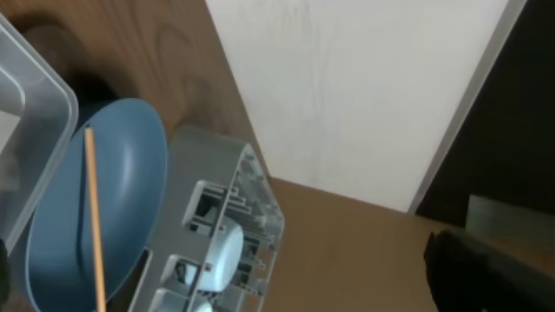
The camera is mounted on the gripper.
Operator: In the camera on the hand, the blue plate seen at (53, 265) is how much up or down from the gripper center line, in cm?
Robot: Down by 25.1 centimeters.
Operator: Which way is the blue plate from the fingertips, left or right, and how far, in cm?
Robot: Left by 14.8 centimeters.
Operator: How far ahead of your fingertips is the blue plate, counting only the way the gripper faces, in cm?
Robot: 22.8 centimeters.
